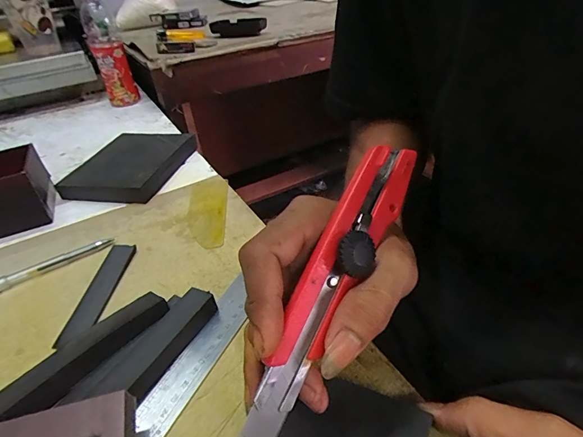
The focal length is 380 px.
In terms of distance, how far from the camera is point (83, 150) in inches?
23.97

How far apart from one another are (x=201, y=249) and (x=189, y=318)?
100mm

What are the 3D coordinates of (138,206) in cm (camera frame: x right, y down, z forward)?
(-17.1, -1.4, 42.9)

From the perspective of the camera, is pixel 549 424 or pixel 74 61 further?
pixel 74 61

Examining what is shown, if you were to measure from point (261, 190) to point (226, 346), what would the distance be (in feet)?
3.047

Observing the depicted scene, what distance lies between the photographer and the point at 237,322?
28.0cm

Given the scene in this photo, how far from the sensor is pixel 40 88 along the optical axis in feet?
2.668

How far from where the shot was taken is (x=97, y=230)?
0.408m

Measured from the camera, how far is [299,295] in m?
0.171

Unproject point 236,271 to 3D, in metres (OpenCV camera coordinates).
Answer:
(-0.047, 0.045, 0.327)

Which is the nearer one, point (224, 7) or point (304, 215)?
point (304, 215)

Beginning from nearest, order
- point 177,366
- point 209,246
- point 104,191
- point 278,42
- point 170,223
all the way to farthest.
1. point 177,366
2. point 209,246
3. point 170,223
4. point 104,191
5. point 278,42

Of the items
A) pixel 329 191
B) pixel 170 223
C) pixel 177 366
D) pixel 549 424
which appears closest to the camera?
pixel 549 424

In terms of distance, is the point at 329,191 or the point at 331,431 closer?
the point at 331,431

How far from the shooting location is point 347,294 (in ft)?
0.582

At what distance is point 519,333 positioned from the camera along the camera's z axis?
30.6 cm

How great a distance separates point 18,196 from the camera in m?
0.410

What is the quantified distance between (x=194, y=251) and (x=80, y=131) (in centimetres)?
46.2

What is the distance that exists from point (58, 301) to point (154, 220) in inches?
4.65

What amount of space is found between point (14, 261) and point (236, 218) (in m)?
0.219

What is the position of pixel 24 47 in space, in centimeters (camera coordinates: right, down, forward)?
(-56.4, -36.2, 81.0)

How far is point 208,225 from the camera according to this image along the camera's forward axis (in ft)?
1.256

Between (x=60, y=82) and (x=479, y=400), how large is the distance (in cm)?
92.2
